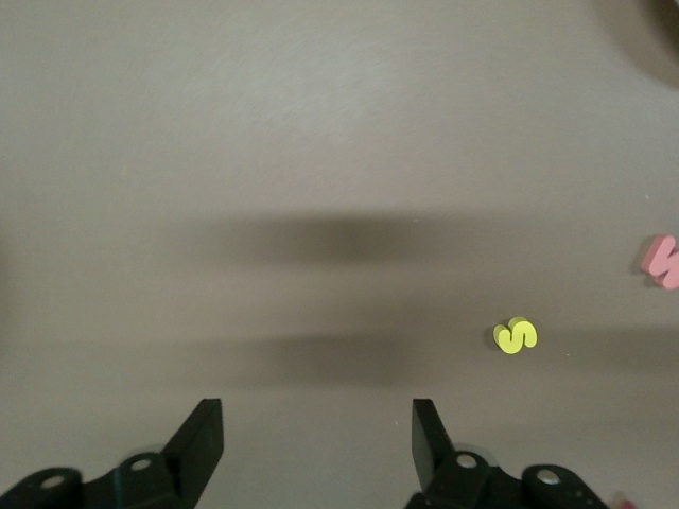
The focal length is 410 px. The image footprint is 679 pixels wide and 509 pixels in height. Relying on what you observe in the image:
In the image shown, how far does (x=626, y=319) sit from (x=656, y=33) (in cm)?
17.0

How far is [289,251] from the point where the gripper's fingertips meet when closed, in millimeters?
109

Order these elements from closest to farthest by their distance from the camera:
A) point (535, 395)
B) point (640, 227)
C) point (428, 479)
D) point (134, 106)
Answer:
point (428, 479) → point (134, 106) → point (640, 227) → point (535, 395)

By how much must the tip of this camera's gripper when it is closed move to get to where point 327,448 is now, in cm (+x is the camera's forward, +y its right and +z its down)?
(11.6, 0.0, 6.7)

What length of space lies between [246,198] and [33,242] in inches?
5.10

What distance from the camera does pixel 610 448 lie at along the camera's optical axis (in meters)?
0.289

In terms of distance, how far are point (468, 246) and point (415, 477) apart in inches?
6.64

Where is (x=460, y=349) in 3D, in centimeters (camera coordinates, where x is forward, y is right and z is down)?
(26.7, 7.7, 5.9)

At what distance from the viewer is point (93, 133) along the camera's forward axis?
8.97 inches

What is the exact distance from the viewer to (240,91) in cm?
22.6

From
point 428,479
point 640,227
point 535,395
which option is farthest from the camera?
point 535,395

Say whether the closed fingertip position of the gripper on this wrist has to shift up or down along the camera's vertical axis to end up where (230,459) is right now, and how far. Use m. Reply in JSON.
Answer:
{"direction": "down", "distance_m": 0.075}

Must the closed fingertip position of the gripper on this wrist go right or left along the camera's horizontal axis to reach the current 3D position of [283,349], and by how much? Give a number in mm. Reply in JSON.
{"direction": "left", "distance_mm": 27}

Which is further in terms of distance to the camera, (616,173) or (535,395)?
(535,395)

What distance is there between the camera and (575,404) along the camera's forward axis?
280mm

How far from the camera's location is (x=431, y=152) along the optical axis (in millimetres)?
237

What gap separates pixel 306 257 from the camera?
0.249 meters

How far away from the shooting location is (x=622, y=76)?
231 millimetres

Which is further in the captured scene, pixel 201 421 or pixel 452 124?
pixel 452 124

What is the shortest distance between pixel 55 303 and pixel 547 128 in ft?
1.026

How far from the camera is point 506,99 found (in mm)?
232

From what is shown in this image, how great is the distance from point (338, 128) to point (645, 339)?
0.797 feet

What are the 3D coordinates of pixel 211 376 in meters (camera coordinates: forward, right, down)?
(0.265, -0.085, 0.076)

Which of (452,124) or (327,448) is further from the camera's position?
(327,448)

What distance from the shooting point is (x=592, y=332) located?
268mm

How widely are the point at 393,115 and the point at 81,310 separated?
222 mm

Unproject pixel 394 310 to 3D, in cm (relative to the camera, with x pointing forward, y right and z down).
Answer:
(25.9, 3.2, 3.2)
